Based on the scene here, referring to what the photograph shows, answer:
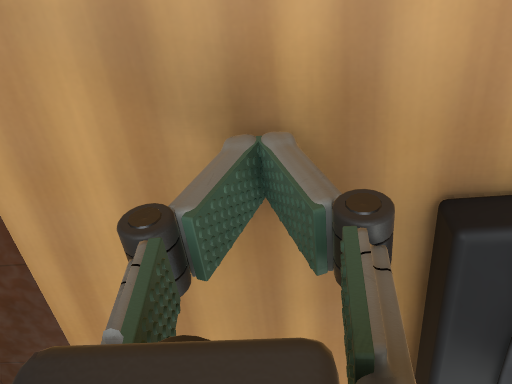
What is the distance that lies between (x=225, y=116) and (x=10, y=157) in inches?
3.77

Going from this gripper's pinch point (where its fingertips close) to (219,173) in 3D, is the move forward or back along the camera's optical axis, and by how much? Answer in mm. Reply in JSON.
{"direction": "back", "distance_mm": 21}

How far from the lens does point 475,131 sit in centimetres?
17.4

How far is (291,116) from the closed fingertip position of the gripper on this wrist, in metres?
0.031

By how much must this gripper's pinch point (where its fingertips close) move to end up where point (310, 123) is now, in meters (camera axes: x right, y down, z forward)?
(0.019, -0.021, 0.018)

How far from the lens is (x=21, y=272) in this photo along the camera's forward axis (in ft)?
4.303

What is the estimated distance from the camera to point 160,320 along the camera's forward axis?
105 millimetres

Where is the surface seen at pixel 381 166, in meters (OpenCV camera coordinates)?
(0.052, -0.011, 0.185)

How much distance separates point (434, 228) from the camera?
0.662 ft

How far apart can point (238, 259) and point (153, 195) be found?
5.2 cm

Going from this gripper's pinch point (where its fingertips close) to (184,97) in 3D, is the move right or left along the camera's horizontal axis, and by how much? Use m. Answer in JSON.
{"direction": "left", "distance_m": 0.030}

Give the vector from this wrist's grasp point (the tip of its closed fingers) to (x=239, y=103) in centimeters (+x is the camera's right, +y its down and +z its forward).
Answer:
(-0.9, -2.8, 1.4)

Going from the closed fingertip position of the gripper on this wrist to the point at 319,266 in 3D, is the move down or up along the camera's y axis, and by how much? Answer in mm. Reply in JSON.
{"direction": "down", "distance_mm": 28}

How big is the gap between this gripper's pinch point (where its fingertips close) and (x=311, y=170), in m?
0.029

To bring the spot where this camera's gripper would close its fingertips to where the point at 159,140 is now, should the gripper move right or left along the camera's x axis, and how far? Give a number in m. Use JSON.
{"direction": "left", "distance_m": 0.042}

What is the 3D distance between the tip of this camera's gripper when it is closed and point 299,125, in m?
0.031

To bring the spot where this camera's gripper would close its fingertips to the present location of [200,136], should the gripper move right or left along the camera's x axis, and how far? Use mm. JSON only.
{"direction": "left", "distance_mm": 25}

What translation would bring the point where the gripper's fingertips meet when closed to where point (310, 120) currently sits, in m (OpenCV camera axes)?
(0.019, -0.022, 0.017)

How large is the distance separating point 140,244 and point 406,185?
12.2 cm

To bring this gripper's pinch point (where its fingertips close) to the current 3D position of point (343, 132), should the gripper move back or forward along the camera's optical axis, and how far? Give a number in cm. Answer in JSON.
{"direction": "forward", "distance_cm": 1.9}
